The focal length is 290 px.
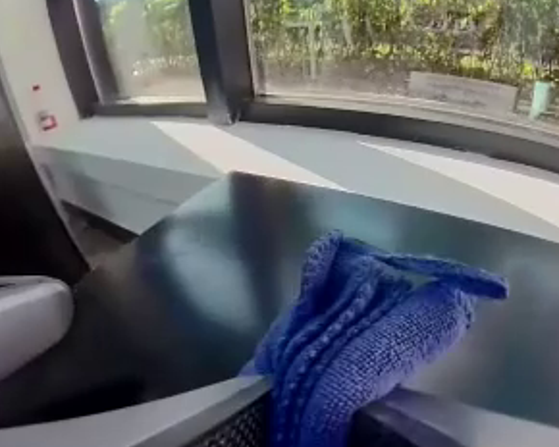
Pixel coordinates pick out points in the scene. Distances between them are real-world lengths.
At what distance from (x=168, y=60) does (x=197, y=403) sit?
112.1 centimetres

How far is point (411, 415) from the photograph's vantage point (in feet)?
0.22

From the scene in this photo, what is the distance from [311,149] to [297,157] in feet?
0.15

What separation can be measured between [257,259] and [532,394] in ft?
0.60

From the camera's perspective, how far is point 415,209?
226 millimetres

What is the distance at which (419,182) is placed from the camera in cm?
44.8

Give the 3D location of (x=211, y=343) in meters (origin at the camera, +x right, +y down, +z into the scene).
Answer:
(-0.038, 0.066, 0.153)

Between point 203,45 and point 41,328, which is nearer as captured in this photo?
point 41,328

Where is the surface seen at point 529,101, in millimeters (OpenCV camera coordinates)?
(527, -271, 476)

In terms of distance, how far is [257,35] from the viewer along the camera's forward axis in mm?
723

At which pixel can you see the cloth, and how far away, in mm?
(332,355), 78 mm

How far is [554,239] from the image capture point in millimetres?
302

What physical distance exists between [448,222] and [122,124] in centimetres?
111.4

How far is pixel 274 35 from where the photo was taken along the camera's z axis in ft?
2.30

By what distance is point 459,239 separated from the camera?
0.19 metres

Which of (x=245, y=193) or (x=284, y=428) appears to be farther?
(x=245, y=193)

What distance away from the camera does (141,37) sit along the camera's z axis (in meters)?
0.95

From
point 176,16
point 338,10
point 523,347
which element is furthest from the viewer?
point 176,16
